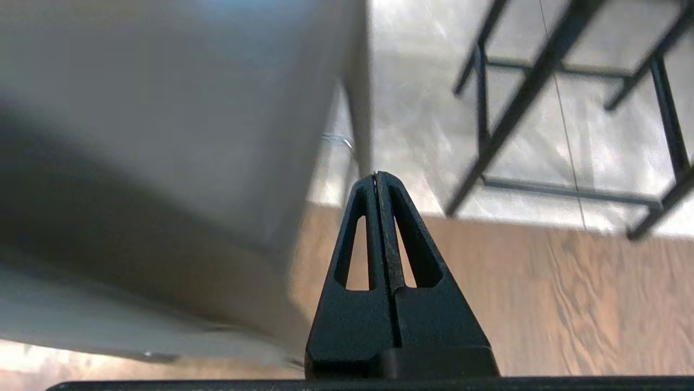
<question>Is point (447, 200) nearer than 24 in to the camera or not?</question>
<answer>no</answer>
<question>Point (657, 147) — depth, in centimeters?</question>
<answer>87.5 cm</answer>
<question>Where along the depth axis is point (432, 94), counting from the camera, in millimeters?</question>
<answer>1002 mm</answer>
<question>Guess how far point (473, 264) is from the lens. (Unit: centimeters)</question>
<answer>76.8 cm</answer>
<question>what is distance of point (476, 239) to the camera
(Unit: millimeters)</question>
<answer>794 mm</answer>
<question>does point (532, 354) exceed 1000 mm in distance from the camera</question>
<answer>no</answer>
